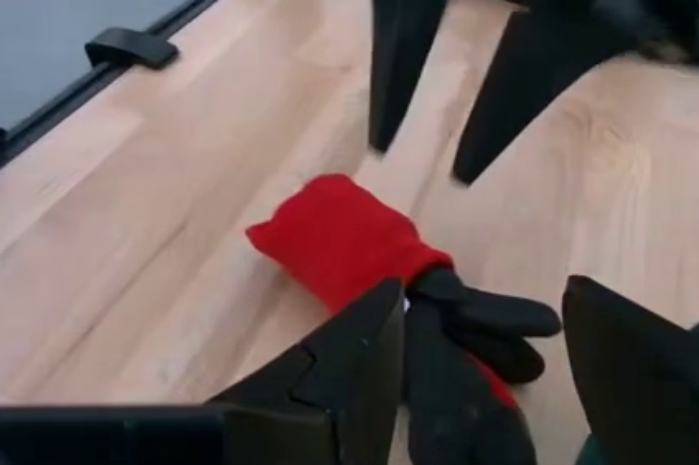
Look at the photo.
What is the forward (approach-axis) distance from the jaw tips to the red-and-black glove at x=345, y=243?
4.7 in
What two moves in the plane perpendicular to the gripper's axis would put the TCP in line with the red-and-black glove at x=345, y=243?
left: 1.8 in / down: 1.7 in
